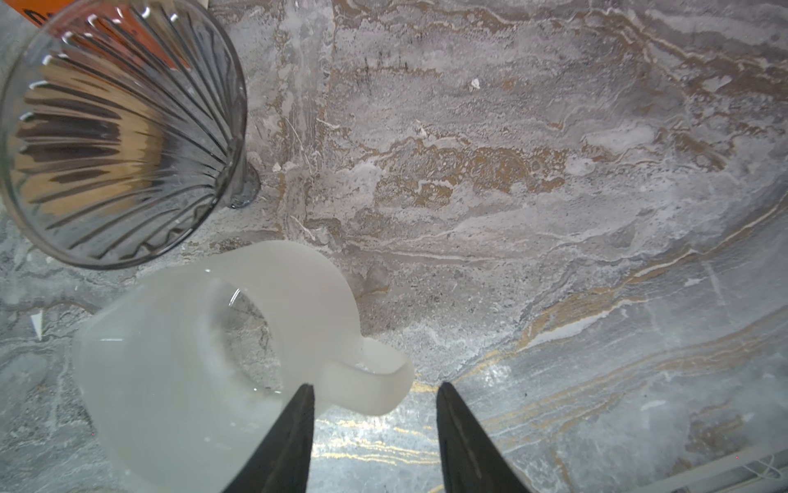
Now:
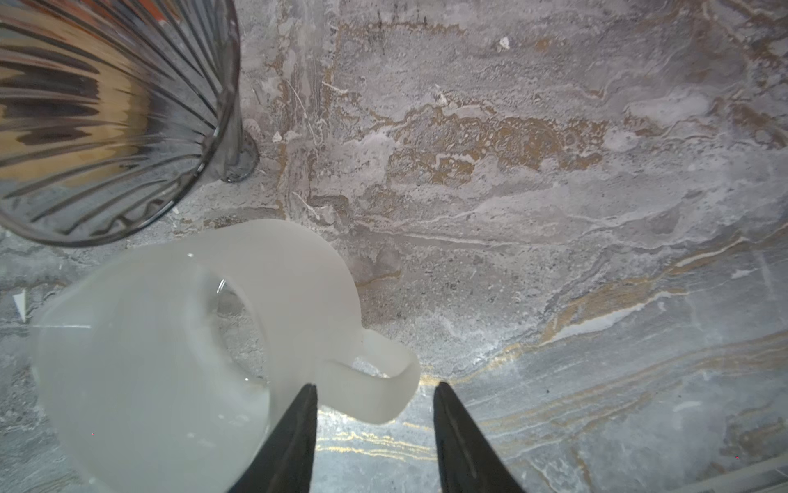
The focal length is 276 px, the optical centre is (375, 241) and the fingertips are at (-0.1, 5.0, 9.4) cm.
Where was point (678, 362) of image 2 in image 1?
[642, 365]
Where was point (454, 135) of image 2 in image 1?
[434, 163]
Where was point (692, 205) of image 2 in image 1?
[645, 221]
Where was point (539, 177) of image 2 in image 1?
[510, 199]
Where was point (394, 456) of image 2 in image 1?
[386, 460]
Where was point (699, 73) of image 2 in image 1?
[644, 107]
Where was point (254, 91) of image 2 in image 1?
[256, 128]
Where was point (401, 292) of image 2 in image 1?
[390, 305]
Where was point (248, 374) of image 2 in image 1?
[254, 384]
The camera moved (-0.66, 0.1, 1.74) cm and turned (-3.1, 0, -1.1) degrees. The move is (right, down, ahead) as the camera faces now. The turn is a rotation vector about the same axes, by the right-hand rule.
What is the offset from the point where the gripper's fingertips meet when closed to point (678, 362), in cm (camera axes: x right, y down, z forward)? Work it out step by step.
Same point in image 1: (642, 365)
Lens distortion: small
Without the rotation = (642, 365) rotated by (3.1, 0, 1.1) degrees = (634, 352)
Disparity in x = 634 − 678 = -44 px
Pixels from centre = 634 − 375 = 259 px
Depth = (focal length × move right − pixels from centre × move ahead) / disparity = (276 × (-0.66) − 259 × 1.74) / (-44) = (-182.16 − 450.66) / (-44) = -632.82 / (-44) = 14.4 cm
Right of the camera ≈ 15.9 cm
Down from the camera ≈ 5.9 cm
From the fingertips = (right, down, depth) − fingertips = (15.9, 5.9, 14.4) − (-0.1, 5.0, 9.4) = (16.0, 0.9, 5.0) cm
Between the fingers? no
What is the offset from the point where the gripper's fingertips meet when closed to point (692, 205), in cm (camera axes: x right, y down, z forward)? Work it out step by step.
Same point in image 1: (645, 221)
Lens distortion: small
Without the rotation = (645, 221) rotated by (3.1, 0, 1.1) degrees = (647, 211)
Disparity in x = 647 − 692 = -45 px
Pixels from centre = 647 − 375 = 272 px
Depth = (focal length × move right − pixels from centre × move ahead) / disparity = (276 × (-0.66) − 272 × 1.74) / (-45) = (-182.16 − 473.28) / (-45) = -655.44 / (-45) = 14.6 cm
Right of the camera = (x − centre x) × depth / focal length = (692 − 375) × 14.6 / 276 = 16.8 cm
Down from the camera = (y − centre y) × depth / focal length = (205 − 241) × 14.6 / 276 = -1.9 cm
From the fingertips = (right, down, depth) − fingertips = (16.8, -1.9, 14.6) − (-0.1, 5.0, 9.4) = (16.9, -6.9, 5.2) cm
Between the fingers? no
